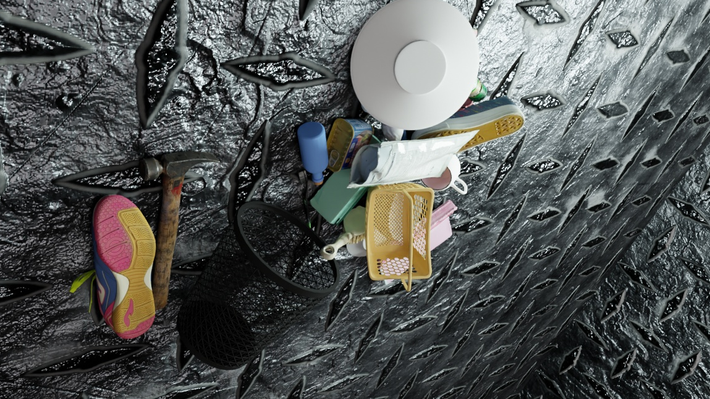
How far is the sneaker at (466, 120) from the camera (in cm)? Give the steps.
Edge pixels: (411, 139), (514, 103)
Physical span across the line of sight ≈ 23.0 cm
Span in the image = √((514 - 411)² + (139 - 103)²) = 109 px
Focal length ≈ 570 px
Depth = focal length · physical span / span in the image = 570 · 23.0 / 109 = 120.3 cm
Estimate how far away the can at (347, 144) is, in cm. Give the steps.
Edge pixels: (339, 117), (339, 170)
Physical span across the line of sight ≈ 9.7 cm
Span in the image = 170 - 117 = 53 px
Depth = focal length · physical span / span in the image = 570 · 9.7 / 53 = 104.3 cm
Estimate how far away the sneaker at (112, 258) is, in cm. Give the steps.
Edge pixels: (118, 194), (118, 336)
Physical span across the line of sight ≈ 22.2 cm
Span in the image = 336 - 194 = 142 px
Depth = focal length · physical span / span in the image = 570 · 22.2 / 142 = 89.1 cm
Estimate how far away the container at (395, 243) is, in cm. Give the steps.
Edge pixels: (411, 182), (407, 291)
Physical span across the line of sight ≈ 21.0 cm
Span in the image = √((411 - 407)² + (291 - 182)²) = 109 px
Depth = focal length · physical span / span in the image = 570 · 21.0 / 109 = 109.8 cm
